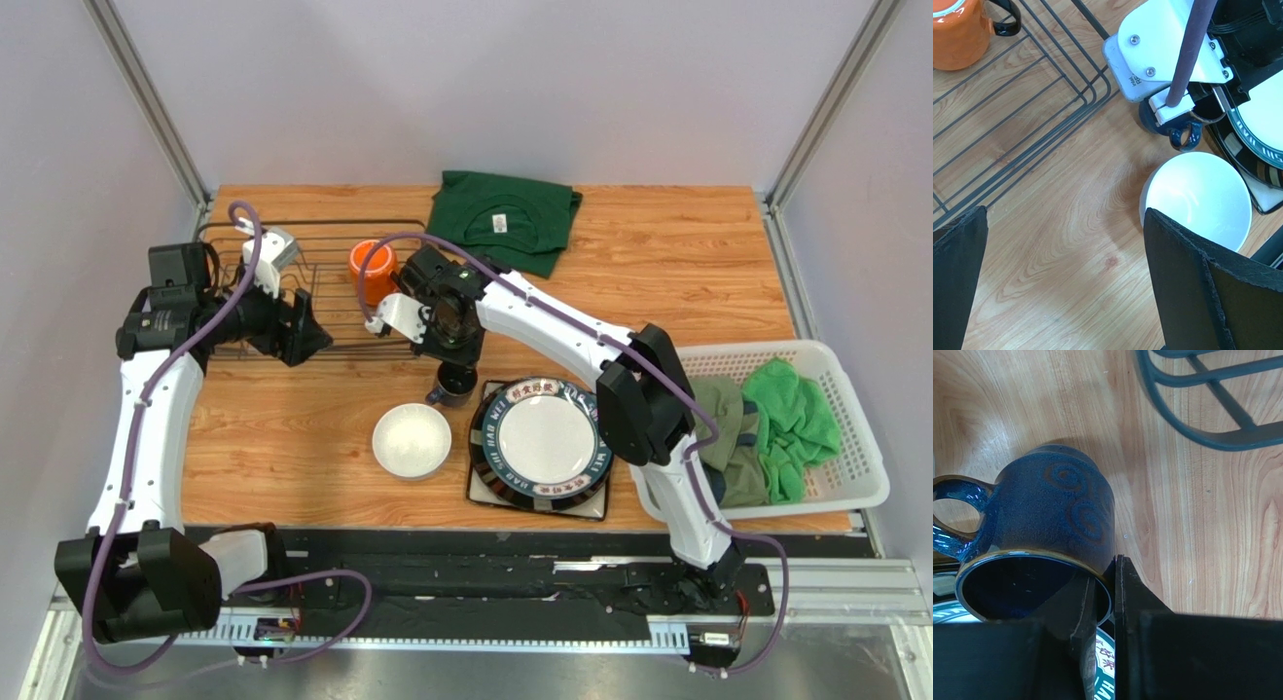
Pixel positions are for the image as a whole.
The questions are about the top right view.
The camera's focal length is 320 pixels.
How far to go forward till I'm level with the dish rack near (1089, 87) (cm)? 24.7
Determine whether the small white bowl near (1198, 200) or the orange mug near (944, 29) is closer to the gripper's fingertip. orange mug
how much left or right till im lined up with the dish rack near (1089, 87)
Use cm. 2.5 right
